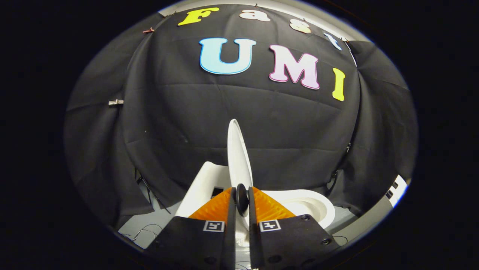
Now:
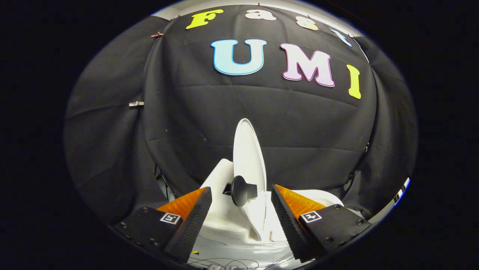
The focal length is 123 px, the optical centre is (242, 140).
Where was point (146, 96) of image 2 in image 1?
[127, 94]
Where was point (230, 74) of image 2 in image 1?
[216, 73]
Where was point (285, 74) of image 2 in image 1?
[271, 75]
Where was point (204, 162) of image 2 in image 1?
[185, 165]
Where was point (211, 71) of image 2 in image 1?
[196, 69]
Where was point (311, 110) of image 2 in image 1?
[294, 112]
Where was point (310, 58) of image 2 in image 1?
[297, 60]
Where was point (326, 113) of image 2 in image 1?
[309, 114]
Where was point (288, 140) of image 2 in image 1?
[272, 141]
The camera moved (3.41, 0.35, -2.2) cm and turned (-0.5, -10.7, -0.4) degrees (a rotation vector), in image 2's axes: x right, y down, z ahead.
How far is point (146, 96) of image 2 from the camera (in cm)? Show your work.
Match in image 1: (127, 94)
Lens distortion: too large to triangulate
Depth by eye ≈ 64.7 cm
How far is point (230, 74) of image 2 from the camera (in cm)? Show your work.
Match in image 1: (216, 73)
Lens distortion: too large to triangulate
Depth by eye ≈ 61.0 cm
